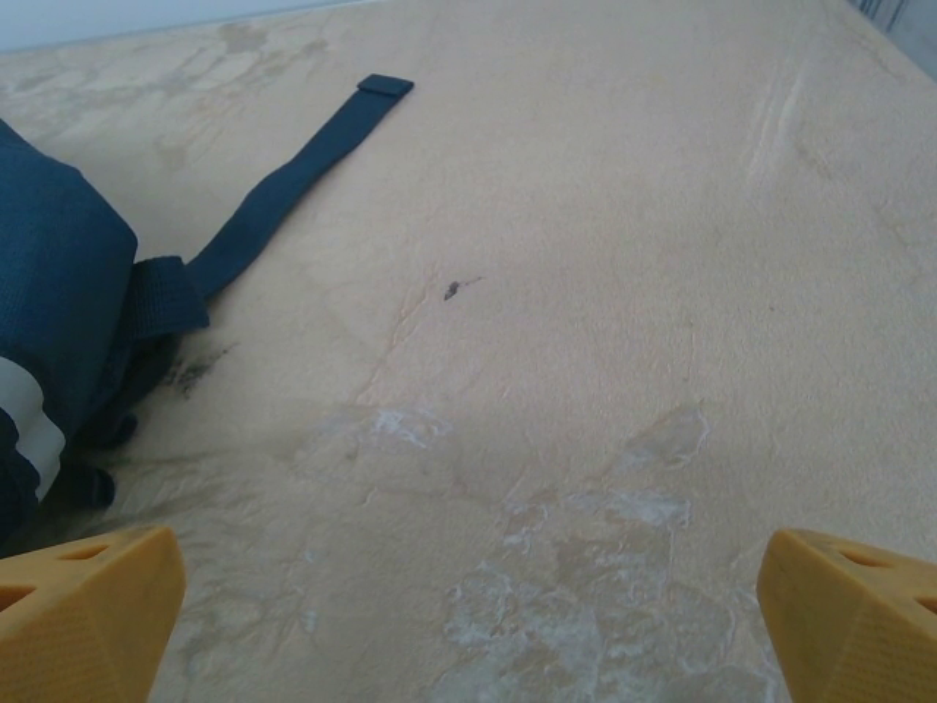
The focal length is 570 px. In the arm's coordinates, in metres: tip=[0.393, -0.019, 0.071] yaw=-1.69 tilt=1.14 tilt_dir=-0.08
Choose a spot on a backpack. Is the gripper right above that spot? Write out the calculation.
Backpack: at (59, 292)
Going straight down, the gripper lands at: (499, 643)
Offset right in the image: about -0.105 m
Offset up in the image: about 0.072 m
Image right, in the arm's axes = (cos(yaw), sin(yaw)) = (cos(-1.69), sin(-1.69)) = (-0.119, -0.993)
Image up, in the arm's axes = (-sin(yaw), cos(yaw)) = (0.993, -0.119)
Move = offset right * image right + offset up * image up = -0.105 * (-0.119, -0.993) + 0.072 * (0.993, -0.119) = (0.084, 0.096) m
Goal = tip + move = (0.393, -0.019) + (0.084, 0.096) = (0.477, 0.077) m
Distance to move = sqrt(0.084^2 + 0.096^2) = 0.128 m
Lined up (within 0.02 m)? 0.128 >= 0.02, so no
